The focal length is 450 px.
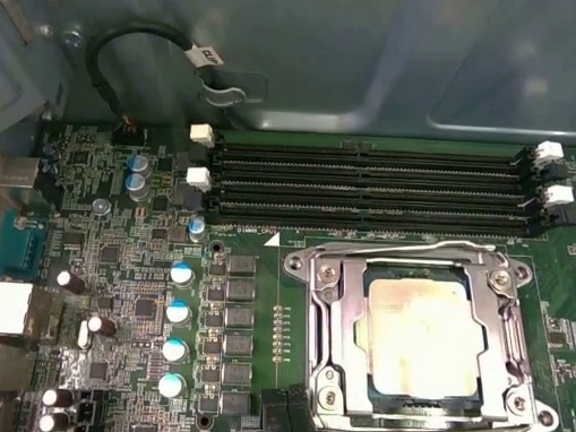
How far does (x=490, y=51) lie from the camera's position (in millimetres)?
164

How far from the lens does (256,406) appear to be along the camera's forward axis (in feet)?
0.521

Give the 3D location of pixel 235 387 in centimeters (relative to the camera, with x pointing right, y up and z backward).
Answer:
(-1.9, -6.3, -16.1)

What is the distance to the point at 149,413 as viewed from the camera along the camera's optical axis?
0.156m

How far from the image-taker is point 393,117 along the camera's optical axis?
0.200m

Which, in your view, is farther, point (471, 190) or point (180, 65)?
point (471, 190)

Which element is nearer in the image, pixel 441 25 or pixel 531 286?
pixel 441 25

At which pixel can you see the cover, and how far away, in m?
(336, 338), 0.168 m

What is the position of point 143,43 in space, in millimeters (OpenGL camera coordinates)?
(-51, 61, -157)

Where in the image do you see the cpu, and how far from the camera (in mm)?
(422, 335), 169 mm

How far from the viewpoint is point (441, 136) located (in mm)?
210

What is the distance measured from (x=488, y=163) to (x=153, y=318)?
159 millimetres

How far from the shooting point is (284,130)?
0.208m

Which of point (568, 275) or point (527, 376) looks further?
point (568, 275)

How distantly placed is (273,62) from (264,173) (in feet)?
0.151

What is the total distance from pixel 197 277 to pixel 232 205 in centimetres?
3.4

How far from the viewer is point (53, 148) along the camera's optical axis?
0.190m

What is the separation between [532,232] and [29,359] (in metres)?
0.204

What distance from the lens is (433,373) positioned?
0.164 metres
